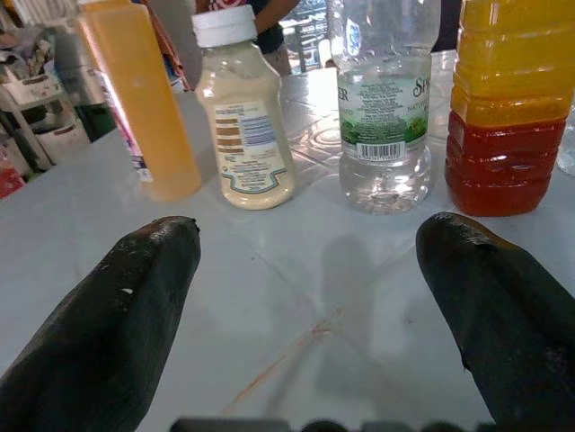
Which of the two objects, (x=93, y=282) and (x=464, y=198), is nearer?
(x=93, y=282)

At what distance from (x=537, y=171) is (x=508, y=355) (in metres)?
0.189

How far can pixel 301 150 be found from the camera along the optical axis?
381 mm

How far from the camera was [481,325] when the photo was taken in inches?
2.88

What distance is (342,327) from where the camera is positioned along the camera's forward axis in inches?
7.19

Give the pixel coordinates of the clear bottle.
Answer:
(386, 100)

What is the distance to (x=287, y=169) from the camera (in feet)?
0.917

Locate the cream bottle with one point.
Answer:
(243, 116)

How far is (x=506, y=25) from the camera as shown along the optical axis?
0.179 m

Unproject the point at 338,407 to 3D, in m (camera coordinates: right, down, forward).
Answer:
(0.020, 0.078, 0.149)

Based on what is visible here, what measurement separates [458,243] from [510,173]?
0.166m

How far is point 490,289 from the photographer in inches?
2.76

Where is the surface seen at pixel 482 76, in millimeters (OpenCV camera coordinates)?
(104, -75, 196)

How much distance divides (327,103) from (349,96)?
0.296 meters

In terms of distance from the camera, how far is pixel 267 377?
0.546 ft

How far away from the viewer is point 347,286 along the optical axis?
0.206 m

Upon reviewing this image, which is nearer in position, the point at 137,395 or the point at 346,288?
the point at 137,395

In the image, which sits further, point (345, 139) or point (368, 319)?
point (345, 139)

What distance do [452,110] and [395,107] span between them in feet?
0.146
